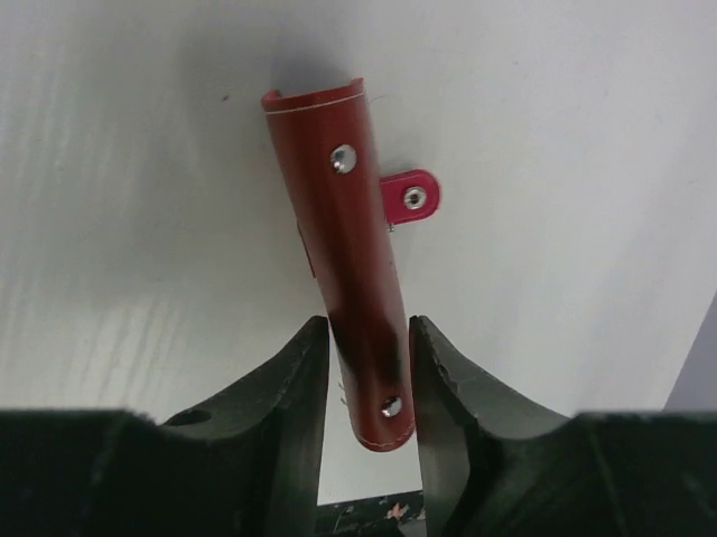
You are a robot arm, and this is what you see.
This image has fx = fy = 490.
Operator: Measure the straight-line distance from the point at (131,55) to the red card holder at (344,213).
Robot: 81 millimeters.
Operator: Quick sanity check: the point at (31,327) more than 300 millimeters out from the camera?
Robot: Nope.
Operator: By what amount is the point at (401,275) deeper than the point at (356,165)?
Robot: 98 millimeters.
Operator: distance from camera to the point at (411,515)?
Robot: 296 millimeters.
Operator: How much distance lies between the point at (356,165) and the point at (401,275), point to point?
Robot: 105 millimeters.
